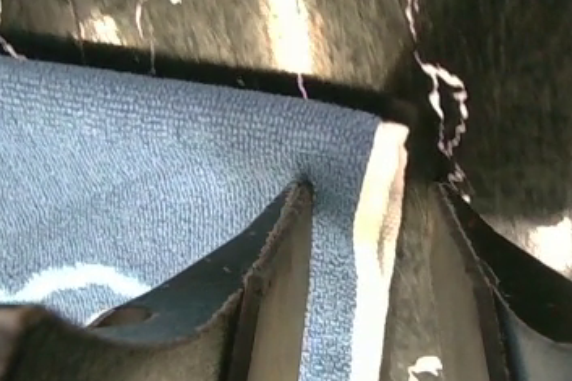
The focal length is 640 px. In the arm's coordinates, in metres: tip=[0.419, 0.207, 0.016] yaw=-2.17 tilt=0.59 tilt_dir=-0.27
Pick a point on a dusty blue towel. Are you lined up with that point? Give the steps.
Dusty blue towel: at (62, 187)
Spot straight below the gripper: (368, 200)
Offset right in the picture ≈ -0.078 m
Offset up in the picture ≈ -0.001 m
Picture right, in the arm's axes = (cos(yaw), sin(yaw)) = (cos(-2.17), sin(-2.17)) = (-0.564, -0.826)
Picture up, in the arm's axes = (-sin(yaw), cos(yaw)) = (0.826, -0.564)
Move = offset right × picture right + offset up × picture up = -0.078 × (-0.564, -0.826) + (-0.001) × (0.826, -0.564) = (0.043, 0.065) m
New position = tip + move = (0.419, 0.207) + (0.043, 0.065) = (0.462, 0.272) m
Length of the move = √(0.043² + 0.065²) = 0.078 m
Lined up (within 0.02 m)? 0.078 ≥ 0.02, so no
